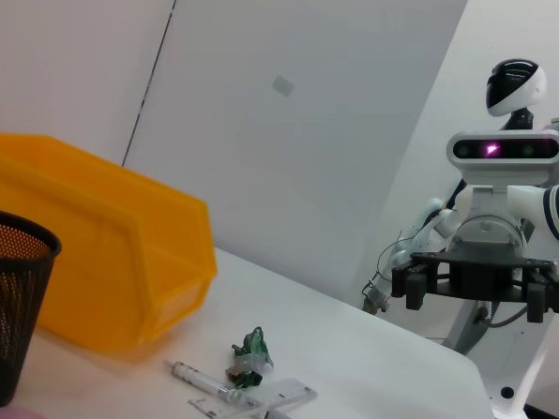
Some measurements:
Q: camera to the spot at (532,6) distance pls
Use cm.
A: 246.7
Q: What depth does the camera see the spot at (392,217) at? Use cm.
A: 268.9
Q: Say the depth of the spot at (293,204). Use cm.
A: 87.2
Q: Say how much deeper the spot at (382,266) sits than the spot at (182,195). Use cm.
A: 160.5
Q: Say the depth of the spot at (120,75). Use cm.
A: 80.2
